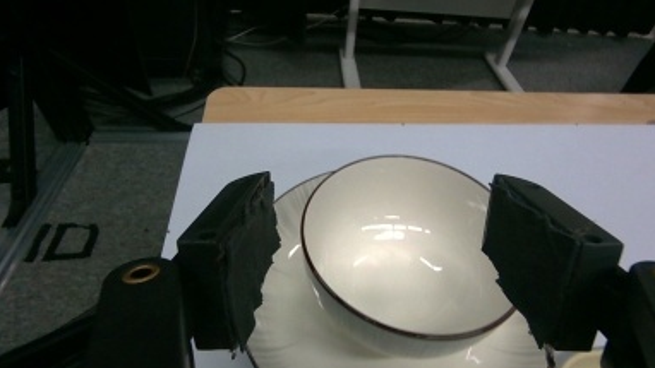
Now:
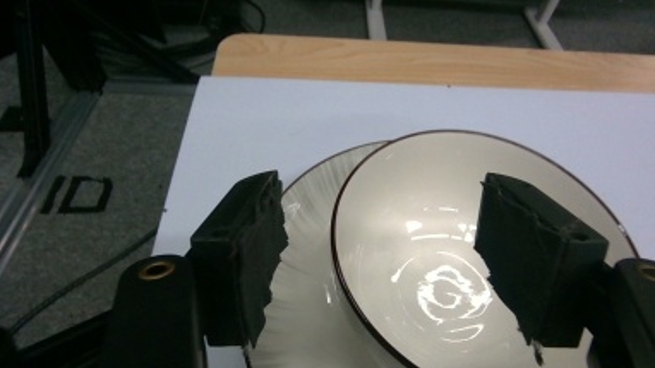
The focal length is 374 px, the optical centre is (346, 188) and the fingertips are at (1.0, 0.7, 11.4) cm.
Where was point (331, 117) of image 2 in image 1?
[304, 152]
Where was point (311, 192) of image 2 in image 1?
[288, 209]
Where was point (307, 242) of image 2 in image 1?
[285, 251]
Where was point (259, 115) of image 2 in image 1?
[244, 153]
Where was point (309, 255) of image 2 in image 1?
[283, 265]
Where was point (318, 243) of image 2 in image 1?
[291, 253]
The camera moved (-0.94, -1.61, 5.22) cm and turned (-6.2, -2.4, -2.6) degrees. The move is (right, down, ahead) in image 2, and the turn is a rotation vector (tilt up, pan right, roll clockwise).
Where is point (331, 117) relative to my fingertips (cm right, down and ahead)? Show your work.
Same point in image 1: (304, 152)
Lens distortion: small
Without the rotation = (304, 152) rotated by (6.2, 2.4, 2.6) degrees = (322, 109)
Disparity in x = 322 - 331 = -9 px, too small to triangulate
Depth by eye ≈ 27.3 cm
Right of the camera = (x - centre x) * depth / focal length = (331 - 346) * 27.3 / 374 = -1.1 cm
Down from the camera = (y - centre y) * depth / focal length = (117 - 188) * 27.3 / 374 = -5.2 cm
From the fingertips = (right, down, depth) - fingertips = (-1.1, -5.2, 27.3) - (1.0, 0.7, 11.4) = (-2.1, -5.9, 15.9) cm
Between the fingers? no
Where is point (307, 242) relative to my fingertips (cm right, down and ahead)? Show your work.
Same point in image 1: (285, 251)
Lens distortion: small
Without the rotation = (285, 251) rotated by (6.2, 2.4, 2.6) degrees = (300, 207)
Disparity in y = 207 - 242 = -35 px
Pixels from centre = 207 - 188 = 19 px
Depth = (focal length * move down - pixels from centre * move ahead) / disparity = (374 * (-1.61) - 19 * 5.22) / (-35) = (-602.14 - 99.18) / (-35) = -701.32 / (-35) = 20.0 cm
Right of the camera = (x - centre x) * depth / focal length = (307 - 346) * 20.0 / 374 = -2.1 cm
Down from the camera = (y - centre y) * depth / focal length = (242 - 188) * 20.0 / 374 = 2.9 cm
From the fingertips = (right, down, depth) - fingertips = (-2.1, 2.9, 20.0) - (1.0, 0.7, 11.4) = (-3.1, 2.2, 8.6) cm
Between the fingers? no
